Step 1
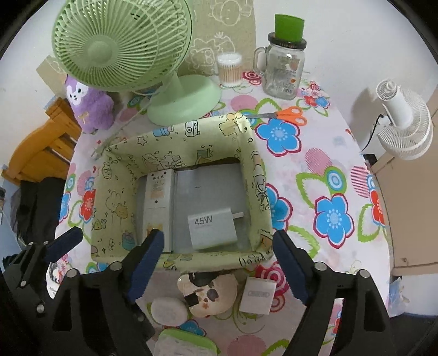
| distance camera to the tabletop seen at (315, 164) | 0.248 m |
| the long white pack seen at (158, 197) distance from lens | 0.231 m |
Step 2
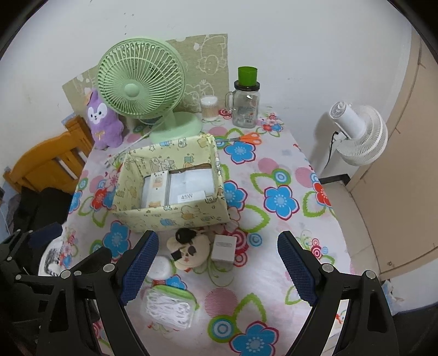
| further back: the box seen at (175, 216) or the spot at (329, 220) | the spot at (329, 220) |
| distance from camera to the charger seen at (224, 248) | 0.277 m |
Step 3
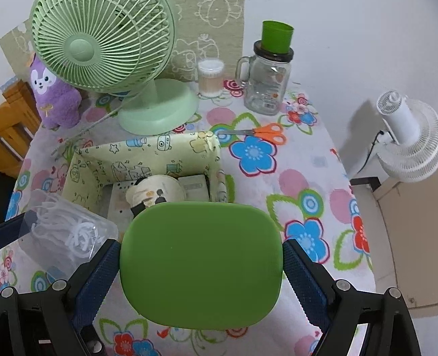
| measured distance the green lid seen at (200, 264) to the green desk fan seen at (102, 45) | 0.240 m |
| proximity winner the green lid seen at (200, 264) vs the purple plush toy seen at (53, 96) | the green lid |
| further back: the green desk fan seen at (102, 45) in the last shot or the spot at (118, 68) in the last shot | the spot at (118, 68) in the last shot |
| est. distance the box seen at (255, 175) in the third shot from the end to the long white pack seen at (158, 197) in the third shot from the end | 0.143 m |
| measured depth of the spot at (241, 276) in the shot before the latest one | 0.267 m |
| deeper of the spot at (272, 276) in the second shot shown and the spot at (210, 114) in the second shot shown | the spot at (210, 114) in the second shot shown |
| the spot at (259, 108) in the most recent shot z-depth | 0.391 m |
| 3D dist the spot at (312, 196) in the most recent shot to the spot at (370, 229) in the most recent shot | 1.128 m |
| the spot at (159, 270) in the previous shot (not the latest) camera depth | 0.262 m |
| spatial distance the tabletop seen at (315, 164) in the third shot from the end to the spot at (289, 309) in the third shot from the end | 0.231 m |
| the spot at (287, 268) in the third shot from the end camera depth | 0.085 m |
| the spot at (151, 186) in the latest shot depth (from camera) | 0.265 m |
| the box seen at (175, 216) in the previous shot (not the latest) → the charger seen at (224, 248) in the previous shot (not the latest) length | 0.099 m |
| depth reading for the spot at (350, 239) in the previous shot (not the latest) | 0.938 m |
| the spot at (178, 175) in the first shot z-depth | 0.264 m |
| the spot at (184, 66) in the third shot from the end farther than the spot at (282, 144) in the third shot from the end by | 0.077 m |
